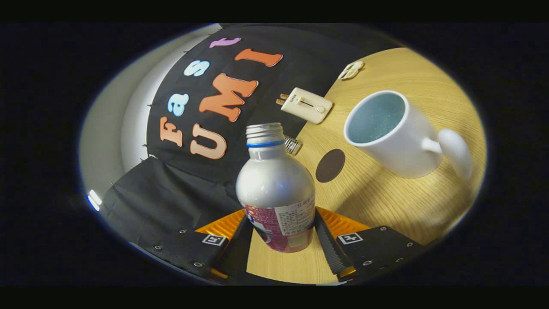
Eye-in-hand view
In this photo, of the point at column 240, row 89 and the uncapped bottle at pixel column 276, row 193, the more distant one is the point at column 240, row 89.
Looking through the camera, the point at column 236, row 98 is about 794 mm away.
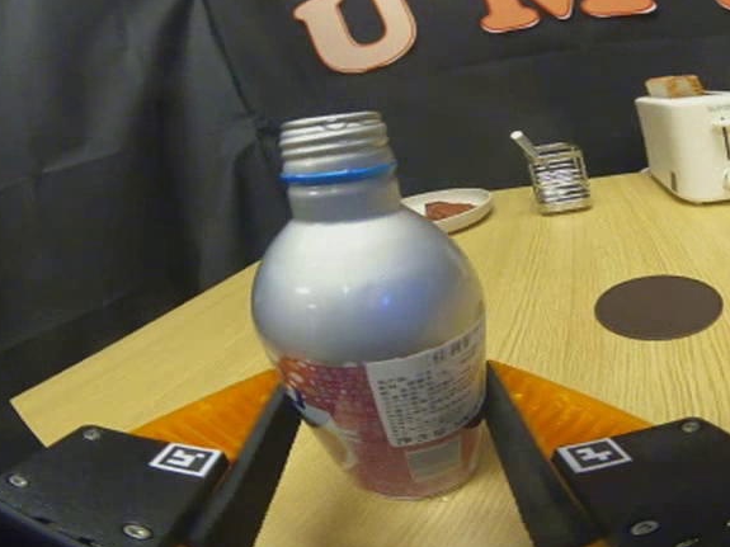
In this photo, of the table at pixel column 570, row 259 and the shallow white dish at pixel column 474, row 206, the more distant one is the shallow white dish.
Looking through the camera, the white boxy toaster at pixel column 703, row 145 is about 357 mm away.
